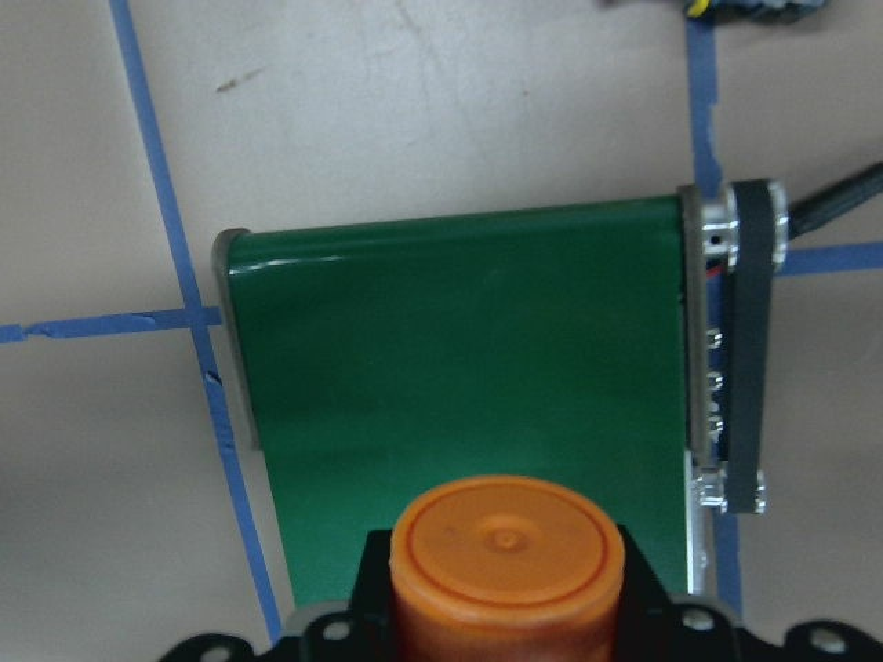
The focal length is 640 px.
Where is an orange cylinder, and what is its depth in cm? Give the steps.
Position in the image: (507, 564)
Opposite edges: (391, 568), (622, 568)
Span in the image = 622 - 391 = 231 px
True span ≈ 4.3 cm
Depth = focal length * true span / span in the image = 640 * 4.3 / 231 = 11.9 cm
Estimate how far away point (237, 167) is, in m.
0.29
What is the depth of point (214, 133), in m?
0.29
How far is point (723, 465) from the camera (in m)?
0.23
